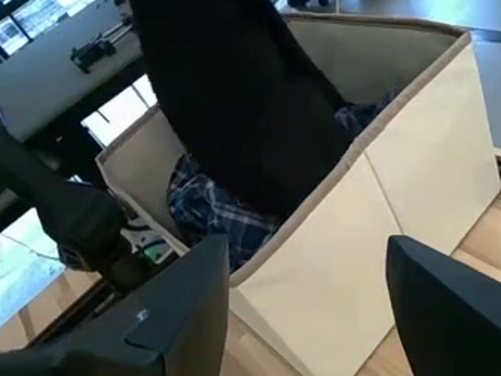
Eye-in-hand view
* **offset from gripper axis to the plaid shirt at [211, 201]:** left by 7.3 centimetres and down by 14.1 centimetres
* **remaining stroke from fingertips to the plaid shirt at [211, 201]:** 34.5 centimetres
